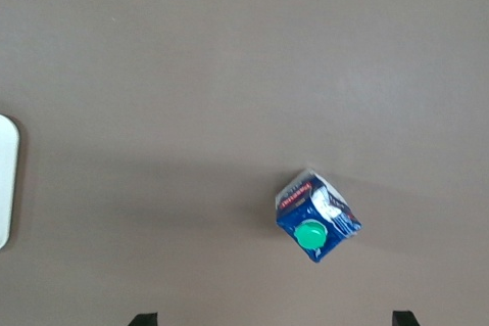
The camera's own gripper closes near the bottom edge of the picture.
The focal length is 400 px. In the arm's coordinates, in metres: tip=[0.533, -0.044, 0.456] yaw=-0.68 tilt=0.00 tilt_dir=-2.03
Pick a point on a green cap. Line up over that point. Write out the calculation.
Green cap: pixel (311, 231)
Spot straight below the gripper: (291, 177)
Offset right in the image ≈ 0.023 m
Offset up in the image ≈ -0.029 m
Image right, in the arm's axes = (cos(yaw), sin(yaw)) = (cos(-0.68), sin(-0.68)) = (0.778, -0.629)
Image up, in the arm's axes = (-sin(yaw), cos(yaw)) = (0.629, 0.778)
Move = offset right * image right + offset up * image up = 0.023 * (0.778, -0.629) + (-0.029) * (0.629, 0.778) = (0.000, -0.037) m
Goal = tip + move = (0.533, -0.044) + (0.000, -0.037) = (0.533, -0.081) m
Length of the move = sqrt(0.000^2 + (-0.037)^2) = 0.037 m
Lined up already (within 0.02 m)? 0.037 >= 0.02, so no
